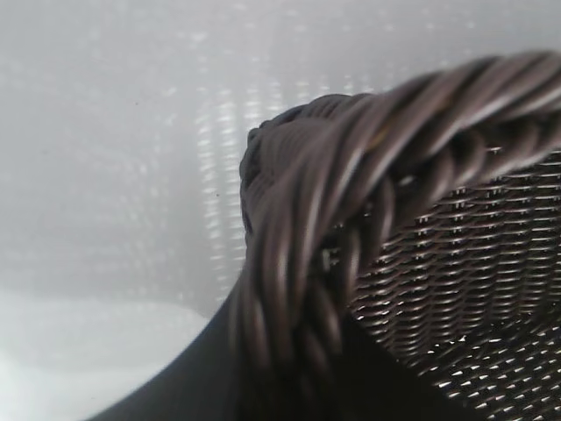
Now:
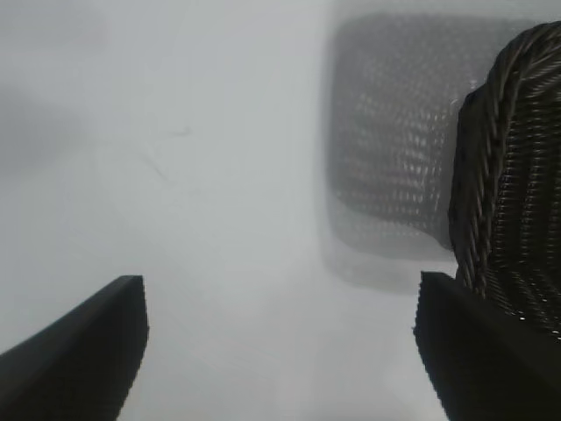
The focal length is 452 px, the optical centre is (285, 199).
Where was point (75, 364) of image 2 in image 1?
on the gripper
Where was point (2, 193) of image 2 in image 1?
out of view
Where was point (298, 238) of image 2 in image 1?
out of view
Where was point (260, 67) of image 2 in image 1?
out of view
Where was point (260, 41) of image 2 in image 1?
out of view
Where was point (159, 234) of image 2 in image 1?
out of view
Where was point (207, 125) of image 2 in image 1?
out of view
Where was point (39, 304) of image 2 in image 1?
out of view
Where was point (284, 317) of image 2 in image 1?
out of view
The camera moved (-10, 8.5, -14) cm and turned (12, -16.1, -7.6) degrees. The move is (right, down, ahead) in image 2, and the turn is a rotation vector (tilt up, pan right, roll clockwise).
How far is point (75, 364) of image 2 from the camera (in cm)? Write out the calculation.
In image 1: it moves with the camera, so can't triangulate
Depth ~ 7.3 cm
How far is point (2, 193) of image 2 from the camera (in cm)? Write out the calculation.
In image 1: out of view, so can't triangulate
Depth ~ 34.0 cm
